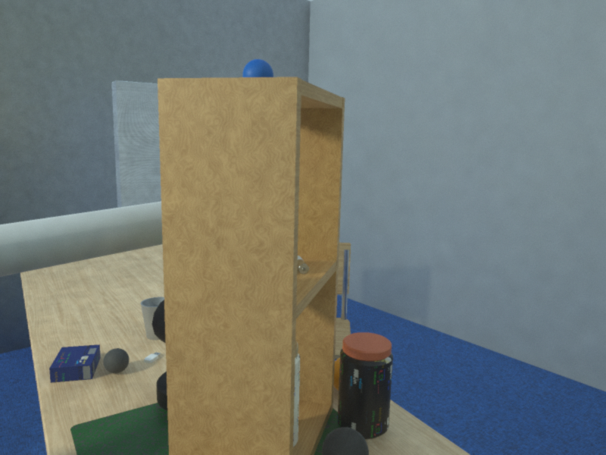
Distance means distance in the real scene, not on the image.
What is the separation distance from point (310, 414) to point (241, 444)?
20.9 centimetres

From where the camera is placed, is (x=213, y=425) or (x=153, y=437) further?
(x=153, y=437)

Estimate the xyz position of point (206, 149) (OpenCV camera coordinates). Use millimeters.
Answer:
(-103, -83, 510)

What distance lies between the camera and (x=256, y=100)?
1.592ft

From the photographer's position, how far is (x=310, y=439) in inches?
27.07

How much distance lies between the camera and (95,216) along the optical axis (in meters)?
0.68

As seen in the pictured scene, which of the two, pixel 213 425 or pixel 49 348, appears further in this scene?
pixel 49 348

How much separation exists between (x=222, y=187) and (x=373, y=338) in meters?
0.36

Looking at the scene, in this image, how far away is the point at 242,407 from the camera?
553 mm

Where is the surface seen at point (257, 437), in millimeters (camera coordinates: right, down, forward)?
(-52, 243, 554)

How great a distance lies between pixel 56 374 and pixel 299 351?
0.45 m

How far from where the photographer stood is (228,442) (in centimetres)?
56.6

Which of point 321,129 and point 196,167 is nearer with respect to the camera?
point 196,167

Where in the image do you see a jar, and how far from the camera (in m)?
[365,384], 0.693 m

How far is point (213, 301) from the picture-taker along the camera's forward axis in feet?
1.77

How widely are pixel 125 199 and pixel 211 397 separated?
196.8cm

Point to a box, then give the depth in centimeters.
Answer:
(75, 363), 86.7 centimeters

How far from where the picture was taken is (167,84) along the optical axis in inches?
20.04

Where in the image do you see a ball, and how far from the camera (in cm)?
[116, 360], 87.5 cm

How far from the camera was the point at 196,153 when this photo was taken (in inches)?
20.22
